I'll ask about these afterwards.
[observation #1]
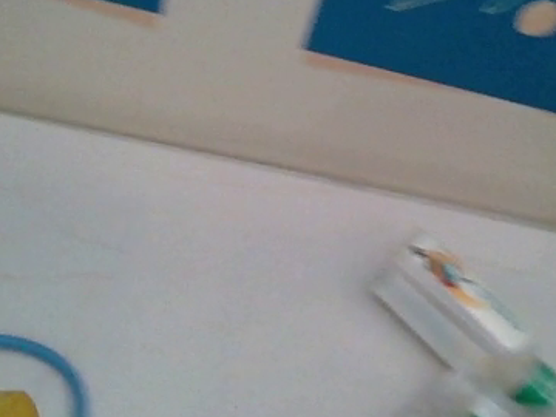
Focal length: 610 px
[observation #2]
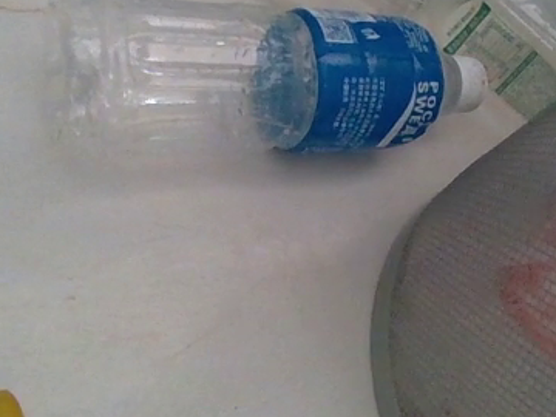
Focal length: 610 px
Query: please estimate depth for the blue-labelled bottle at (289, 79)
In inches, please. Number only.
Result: 9.3
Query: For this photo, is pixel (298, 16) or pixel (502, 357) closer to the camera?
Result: pixel (502, 357)
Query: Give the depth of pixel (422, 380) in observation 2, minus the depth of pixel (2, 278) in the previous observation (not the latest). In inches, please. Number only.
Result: -9.1
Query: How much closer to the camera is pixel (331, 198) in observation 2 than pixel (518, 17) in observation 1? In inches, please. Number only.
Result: 8.3
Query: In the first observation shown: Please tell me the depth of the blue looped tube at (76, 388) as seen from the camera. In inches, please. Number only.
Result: 16.7
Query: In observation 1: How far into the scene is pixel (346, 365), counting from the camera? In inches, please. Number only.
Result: 19.3
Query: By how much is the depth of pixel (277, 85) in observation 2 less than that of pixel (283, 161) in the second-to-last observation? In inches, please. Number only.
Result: 15.9
